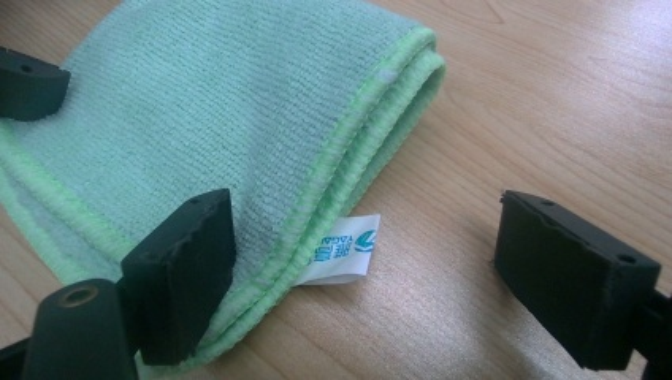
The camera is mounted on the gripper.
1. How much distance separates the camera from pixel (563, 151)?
120 millimeters.
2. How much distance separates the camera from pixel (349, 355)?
92 millimeters.
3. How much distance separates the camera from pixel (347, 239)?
87 millimeters.
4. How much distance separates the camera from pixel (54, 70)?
116 millimeters.
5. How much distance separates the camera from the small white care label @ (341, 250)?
86 millimeters.
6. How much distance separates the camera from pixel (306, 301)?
99 millimeters.
